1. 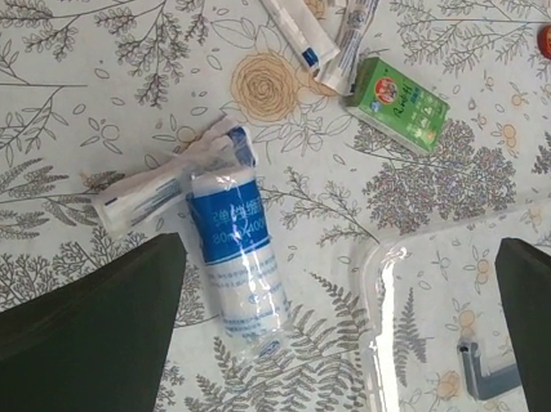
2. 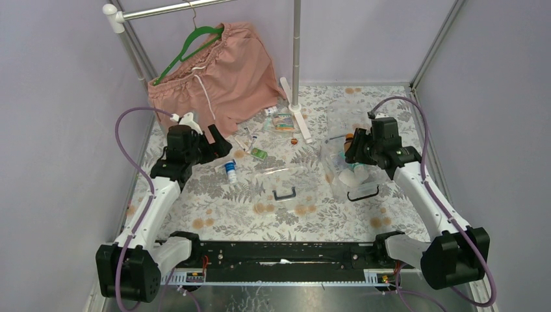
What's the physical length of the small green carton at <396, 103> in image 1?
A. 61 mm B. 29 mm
A

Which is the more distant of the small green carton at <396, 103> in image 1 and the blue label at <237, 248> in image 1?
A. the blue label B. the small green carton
B

